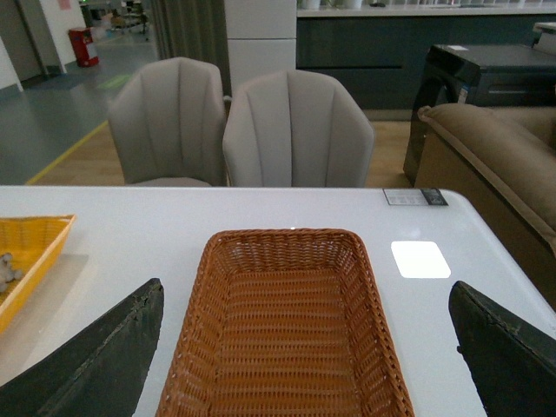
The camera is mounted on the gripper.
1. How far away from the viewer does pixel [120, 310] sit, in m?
I'd estimate 0.082 meters.
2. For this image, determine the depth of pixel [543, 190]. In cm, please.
It's about 93.2 centimeters away.
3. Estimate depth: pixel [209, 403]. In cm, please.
38.5 centimeters.
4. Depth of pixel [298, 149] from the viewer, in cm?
I'd say 112.3 centimeters.
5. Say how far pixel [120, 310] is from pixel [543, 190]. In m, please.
Close to 1.143 meters.
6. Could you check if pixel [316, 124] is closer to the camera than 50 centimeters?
no
